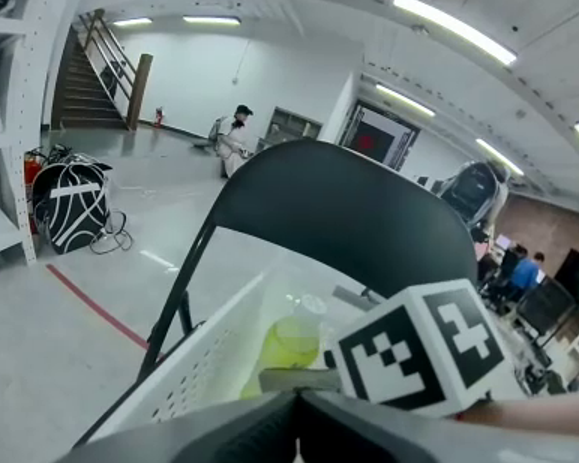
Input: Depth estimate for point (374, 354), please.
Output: 99 mm
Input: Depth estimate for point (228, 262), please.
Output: 1402 mm
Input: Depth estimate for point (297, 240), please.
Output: 340 mm
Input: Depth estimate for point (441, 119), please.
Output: 4217 mm
